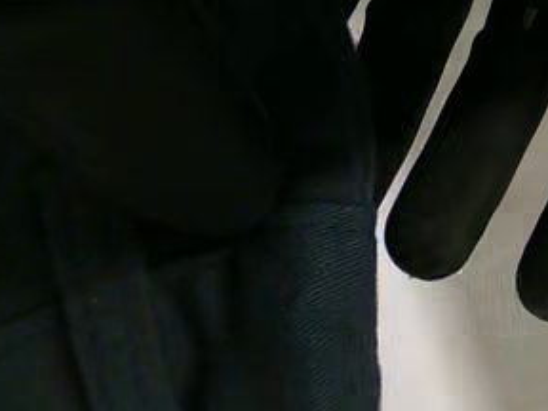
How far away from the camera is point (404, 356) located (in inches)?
19.36

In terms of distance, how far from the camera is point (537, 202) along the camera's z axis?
629mm

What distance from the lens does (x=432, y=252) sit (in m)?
0.128

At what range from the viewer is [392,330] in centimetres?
49.2

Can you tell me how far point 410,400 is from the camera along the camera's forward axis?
0.478m

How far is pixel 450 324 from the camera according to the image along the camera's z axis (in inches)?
22.76
